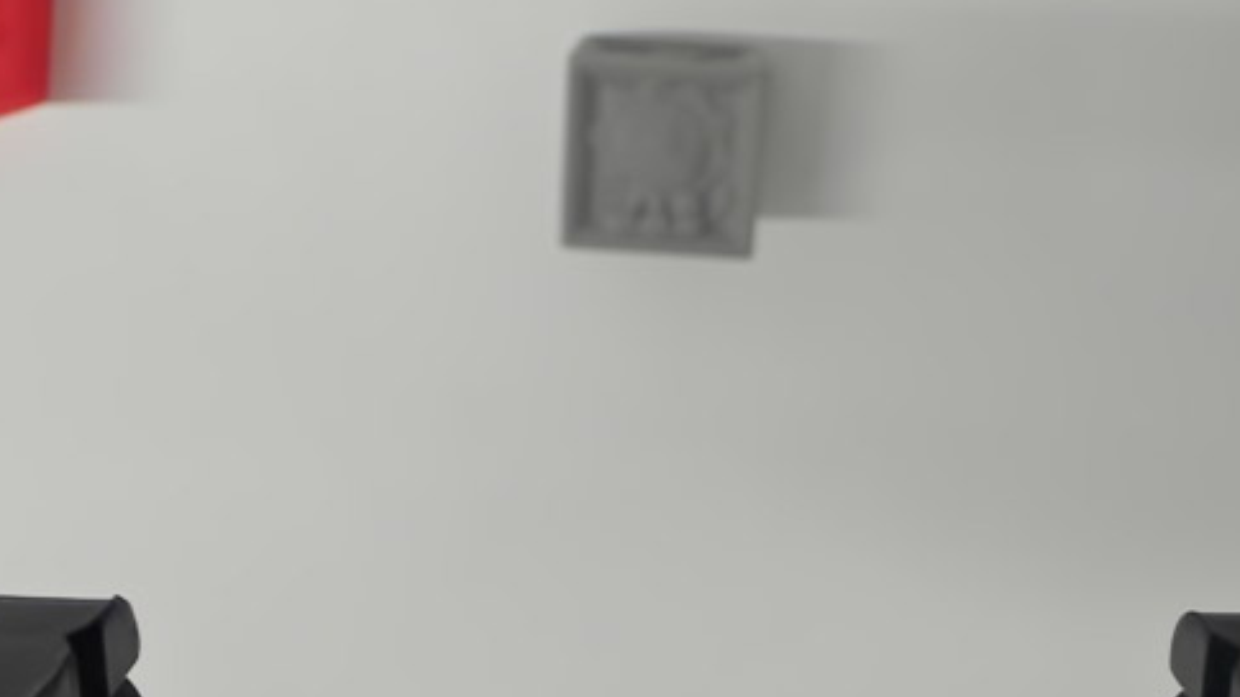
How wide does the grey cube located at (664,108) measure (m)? roughly 0.051 m
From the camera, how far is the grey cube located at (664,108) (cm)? Maybe 35.0 cm.
